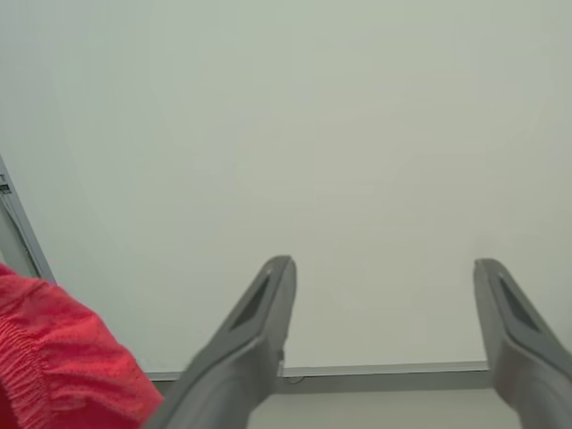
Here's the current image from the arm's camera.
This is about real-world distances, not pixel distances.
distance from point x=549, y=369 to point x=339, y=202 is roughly 0.615 meters
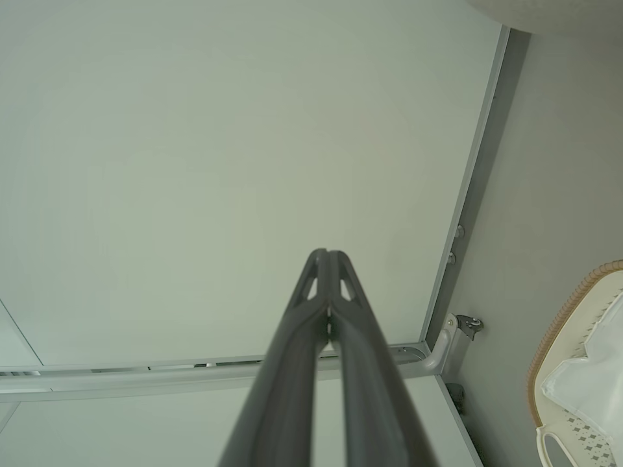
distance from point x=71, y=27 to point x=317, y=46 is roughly 0.421 meters
